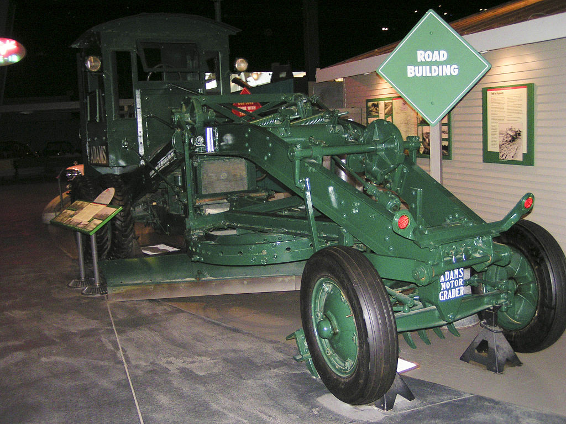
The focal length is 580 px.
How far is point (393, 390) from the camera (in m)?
3.697
